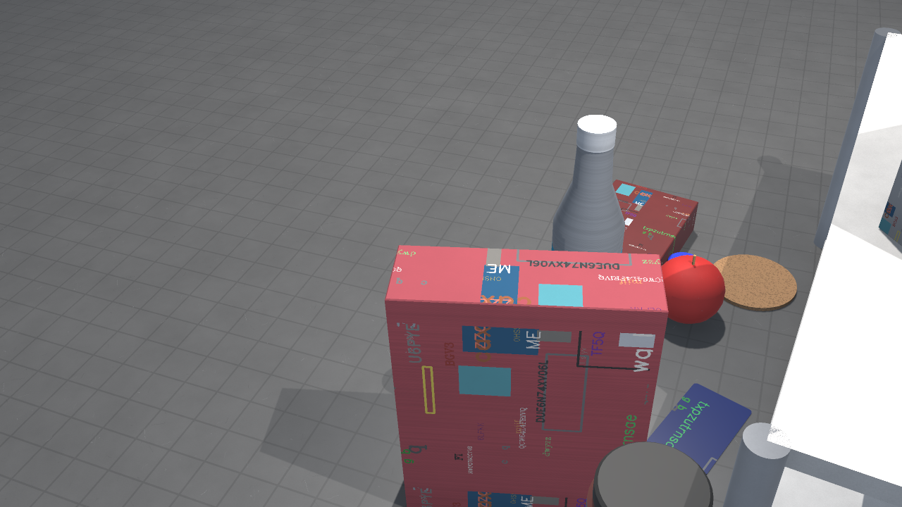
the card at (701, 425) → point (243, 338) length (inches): 16.9
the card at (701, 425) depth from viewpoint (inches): 27.5
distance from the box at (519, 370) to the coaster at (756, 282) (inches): 15.7
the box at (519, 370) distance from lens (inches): 21.2
